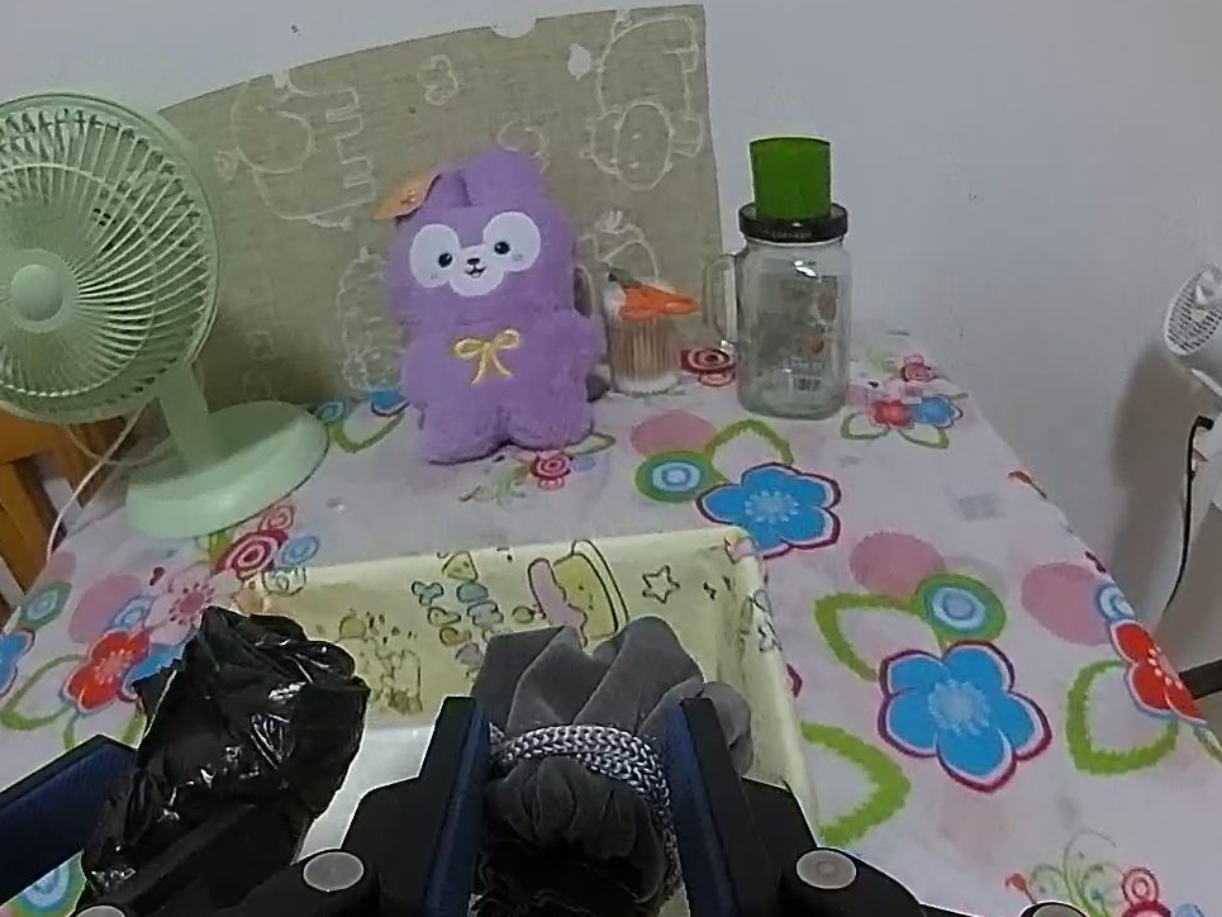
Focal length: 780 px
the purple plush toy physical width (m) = 0.123
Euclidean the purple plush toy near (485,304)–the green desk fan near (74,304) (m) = 0.263
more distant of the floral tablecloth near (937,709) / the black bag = floral tablecloth
